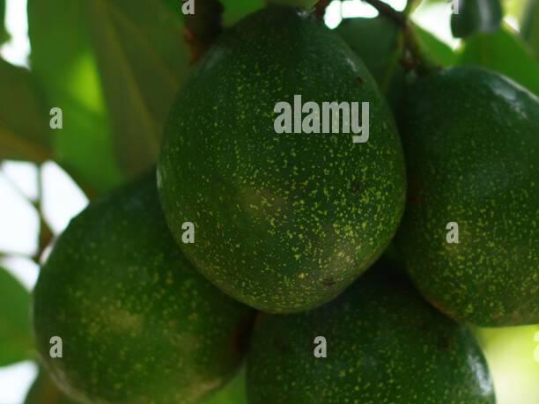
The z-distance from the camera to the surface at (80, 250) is 24 in.
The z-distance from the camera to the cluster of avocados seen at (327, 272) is 22 in.
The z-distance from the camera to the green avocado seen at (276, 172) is 21 in.
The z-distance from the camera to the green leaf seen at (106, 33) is 27 in.
